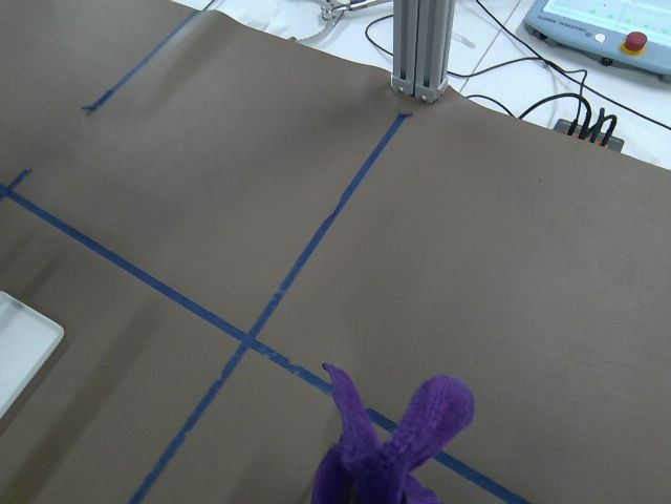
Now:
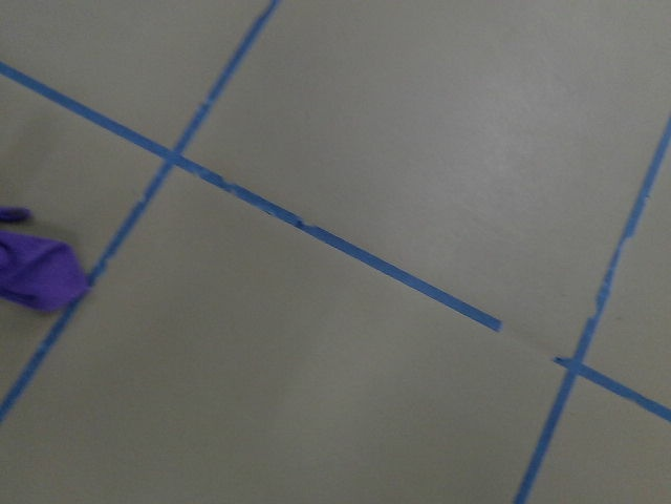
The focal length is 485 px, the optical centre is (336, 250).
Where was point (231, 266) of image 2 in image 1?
[290, 444]
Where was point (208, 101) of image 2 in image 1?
[281, 291]
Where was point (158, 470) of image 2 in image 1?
out of view
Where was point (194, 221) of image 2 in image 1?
[261, 398]
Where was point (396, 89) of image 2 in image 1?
[446, 277]
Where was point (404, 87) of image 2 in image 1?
[453, 275]
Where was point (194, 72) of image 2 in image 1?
[272, 268]
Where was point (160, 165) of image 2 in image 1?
[238, 347]
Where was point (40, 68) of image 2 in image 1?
[155, 268]
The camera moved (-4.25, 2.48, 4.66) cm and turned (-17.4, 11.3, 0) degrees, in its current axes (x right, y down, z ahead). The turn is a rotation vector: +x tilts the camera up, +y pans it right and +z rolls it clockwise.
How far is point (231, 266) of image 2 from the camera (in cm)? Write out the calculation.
In image 1: (290, 444)
Lens distortion: small
Corrected for the turn = (290, 444) rotated by (17.4, -11.3, 0) degrees = (197, 291)
Shift in x = 197 - 231 = -34 px
Pixels from centre = 197 - 336 = -139 px
Depth = (focal length × move right - pixels from centre × move ahead) / shift = (485 × (-4.25) - (-139) × 4.66) / (-34) = (-2061.25 - (-647.74)) / (-34) = -1413.51 / (-34) = 41.6 cm
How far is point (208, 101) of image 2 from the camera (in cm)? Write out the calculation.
In image 1: (281, 291)
Lens distortion: small
Corrected for the turn = (281, 291) rotated by (17.4, -11.3, 0) degrees = (178, 140)
Shift in y = 140 - 101 = 39 px
Pixels from centre = 140 - 250 = -110 px
Depth = (focal length × move down - pixels from centre × move ahead) / shift = (485 × 2.48 - (-110) × 4.66) / 39 = (1202.8 - (-512.6)) / 39 = 1715.4 / 39 = 44.0 cm
